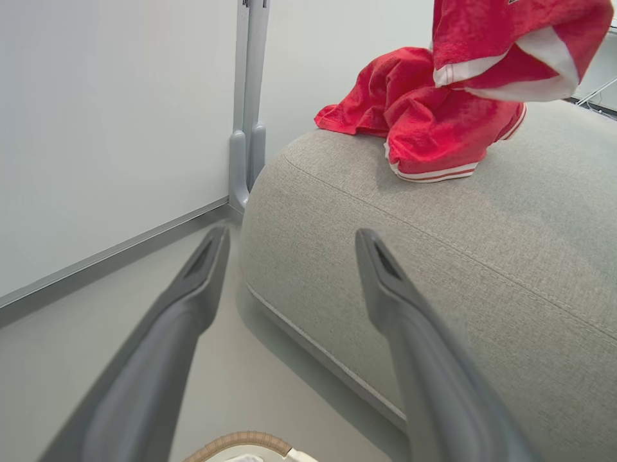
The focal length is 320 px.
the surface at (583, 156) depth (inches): 17.5
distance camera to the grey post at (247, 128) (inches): 26.8
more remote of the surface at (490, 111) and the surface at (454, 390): surface at (490, 111)
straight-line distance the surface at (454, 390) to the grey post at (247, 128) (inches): 27.2
